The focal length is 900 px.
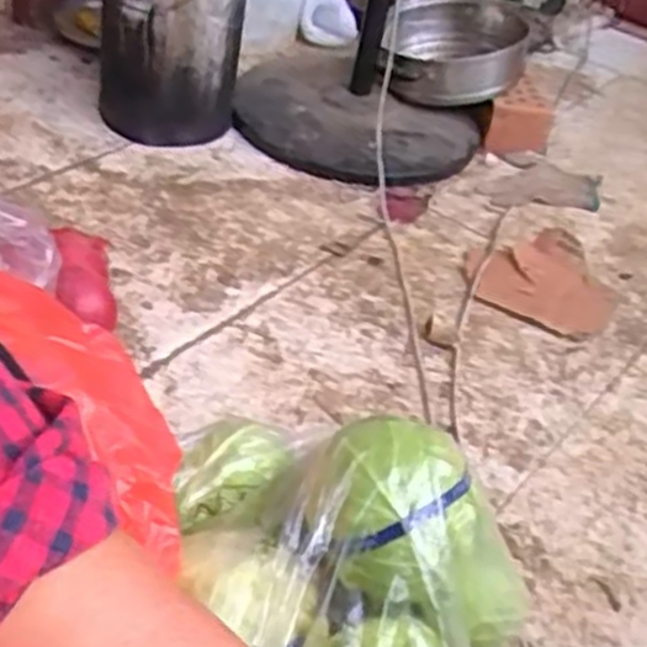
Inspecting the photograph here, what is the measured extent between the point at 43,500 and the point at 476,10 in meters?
1.468

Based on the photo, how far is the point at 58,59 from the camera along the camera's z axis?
1490 millimetres

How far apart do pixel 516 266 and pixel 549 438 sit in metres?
0.308

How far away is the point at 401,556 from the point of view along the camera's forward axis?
0.665m

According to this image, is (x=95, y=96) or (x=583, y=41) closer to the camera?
(x=95, y=96)

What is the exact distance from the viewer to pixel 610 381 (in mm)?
1116

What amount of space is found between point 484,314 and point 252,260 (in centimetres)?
30.7

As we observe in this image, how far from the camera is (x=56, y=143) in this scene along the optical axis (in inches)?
51.45

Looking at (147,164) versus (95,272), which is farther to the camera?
(147,164)

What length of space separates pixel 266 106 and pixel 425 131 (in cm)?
25.2

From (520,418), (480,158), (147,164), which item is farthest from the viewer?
(480,158)

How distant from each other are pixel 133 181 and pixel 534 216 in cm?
58.6

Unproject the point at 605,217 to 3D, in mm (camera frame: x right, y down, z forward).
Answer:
(417, -156, 1392)

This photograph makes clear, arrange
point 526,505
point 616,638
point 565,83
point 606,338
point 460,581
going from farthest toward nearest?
1. point 565,83
2. point 606,338
3. point 526,505
4. point 616,638
5. point 460,581

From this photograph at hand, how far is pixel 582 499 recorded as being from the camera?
967 mm

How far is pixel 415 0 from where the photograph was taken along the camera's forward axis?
155.6 centimetres

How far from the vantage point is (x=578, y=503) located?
96.1 centimetres

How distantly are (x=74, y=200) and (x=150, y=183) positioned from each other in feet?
0.385

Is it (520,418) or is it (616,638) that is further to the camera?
(520,418)

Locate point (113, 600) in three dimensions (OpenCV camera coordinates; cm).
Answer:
(-5.4, 7.1, 22.6)

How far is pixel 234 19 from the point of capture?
1.258 meters

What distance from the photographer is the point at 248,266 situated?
117.6cm

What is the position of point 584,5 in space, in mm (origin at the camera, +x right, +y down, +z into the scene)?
(510, -624, 1854)
